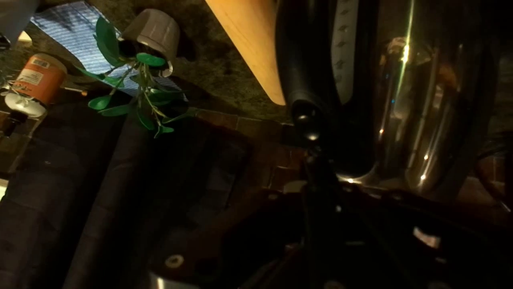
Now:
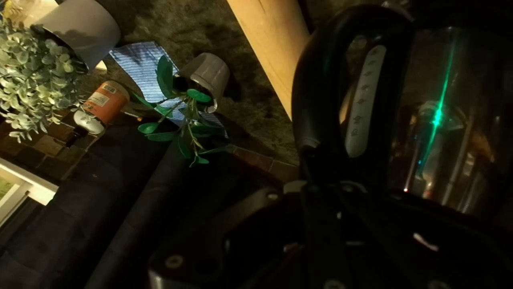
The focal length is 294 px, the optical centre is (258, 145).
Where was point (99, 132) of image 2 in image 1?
[41, 114]
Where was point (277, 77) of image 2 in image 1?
[235, 29]
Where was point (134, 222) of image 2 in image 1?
[105, 203]
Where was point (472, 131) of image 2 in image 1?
[439, 63]
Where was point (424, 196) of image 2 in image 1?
[398, 136]
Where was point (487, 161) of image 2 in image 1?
[454, 91]
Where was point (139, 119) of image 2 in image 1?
[84, 94]
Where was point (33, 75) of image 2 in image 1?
out of view
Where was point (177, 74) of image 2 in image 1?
[120, 37]
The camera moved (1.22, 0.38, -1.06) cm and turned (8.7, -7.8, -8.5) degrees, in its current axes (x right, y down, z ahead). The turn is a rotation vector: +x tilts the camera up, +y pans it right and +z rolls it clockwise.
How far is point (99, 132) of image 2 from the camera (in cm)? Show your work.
Same point in image 1: (41, 114)
Lens distortion: small
With the camera's turn undone = (41, 114) rotated by (-8.7, 7.8, 8.5) degrees = (102, 133)
Parallax in x = 102 - 99 = 3 px, too small to triangulate
Depth ≈ 65.1 cm
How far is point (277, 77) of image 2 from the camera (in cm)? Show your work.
Same point in image 1: (235, 29)
Lens distortion: small
With the camera's turn undone = (235, 29) rotated by (-8.7, 7.8, 8.5) degrees = (289, 79)
Parallax in x = 289 - 277 = 12 px
Pixels from centre = 289 - 258 = 31 px
Depth = (focal length · move right - pixels from centre · move ahead) / parallax = (294 · 1.22 - 31 · (-1.06)) / 12 = (358.68 - (-32.86)) / 12 = 391.54 / 12 = 32.6 cm
